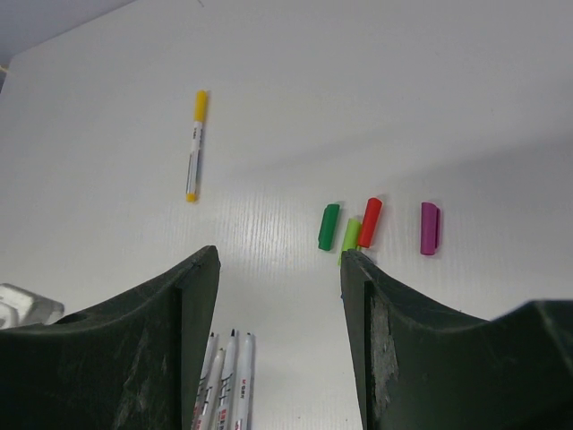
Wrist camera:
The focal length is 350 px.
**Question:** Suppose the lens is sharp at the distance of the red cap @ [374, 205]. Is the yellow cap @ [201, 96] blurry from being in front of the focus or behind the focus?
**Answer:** behind the focus

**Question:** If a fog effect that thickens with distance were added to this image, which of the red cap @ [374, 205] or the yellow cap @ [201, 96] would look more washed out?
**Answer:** the yellow cap

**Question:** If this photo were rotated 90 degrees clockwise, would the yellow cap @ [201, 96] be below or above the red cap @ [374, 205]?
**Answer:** above

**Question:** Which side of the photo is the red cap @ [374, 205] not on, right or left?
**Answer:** left

